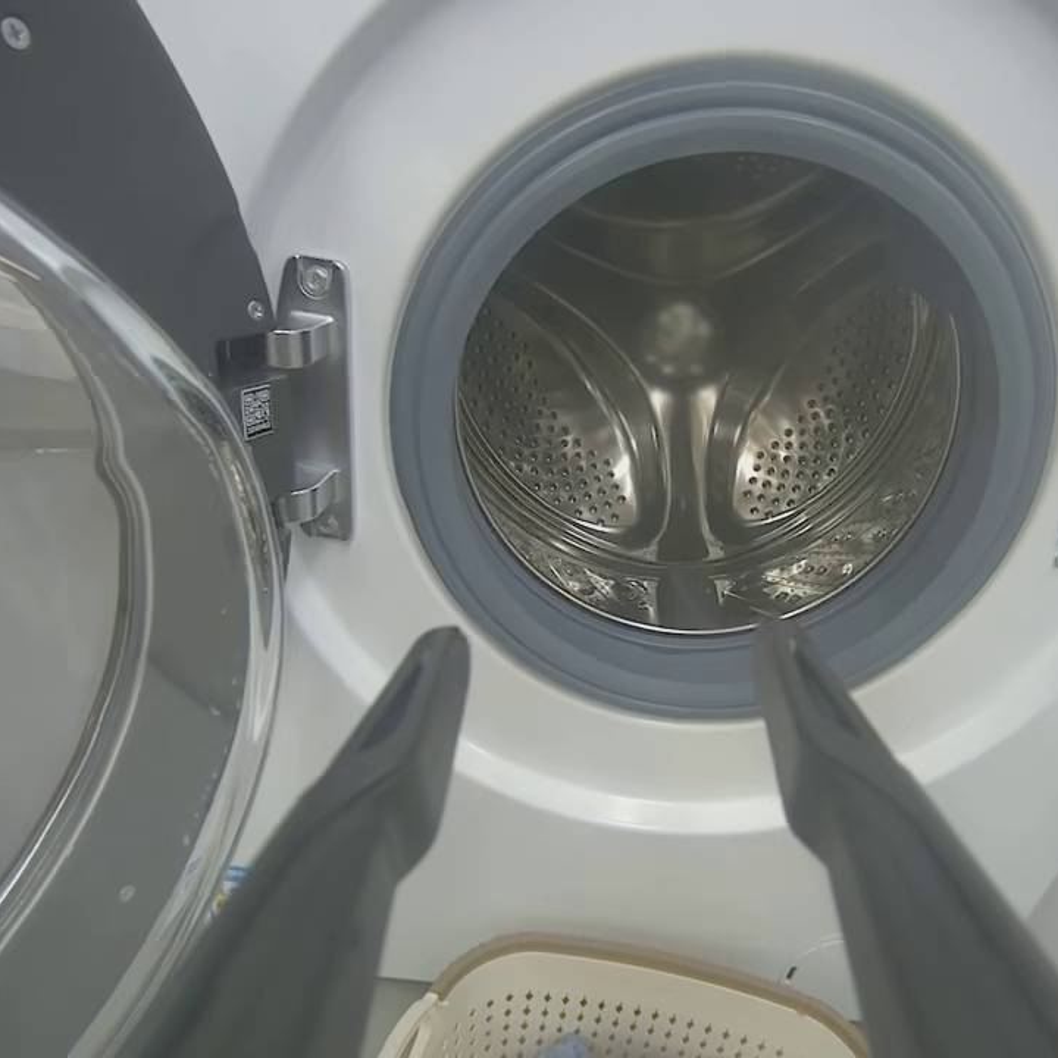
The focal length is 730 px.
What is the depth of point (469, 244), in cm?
31.1
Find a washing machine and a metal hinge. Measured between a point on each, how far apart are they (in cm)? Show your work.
Washing machine: pixel (1046, 218), depth ≈ 30.7 cm
Metal hinge: pixel (282, 369), depth ≈ 30.4 cm
Offset across the image ≈ 33.1 cm
Depth offset = 30.7 − 30.4 = 0.3 cm
Total distance = √(offset across the image² + depth offset²) = √(33.1² + 0.3²) = 33.1 cm
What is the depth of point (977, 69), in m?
0.28
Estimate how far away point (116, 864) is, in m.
0.27
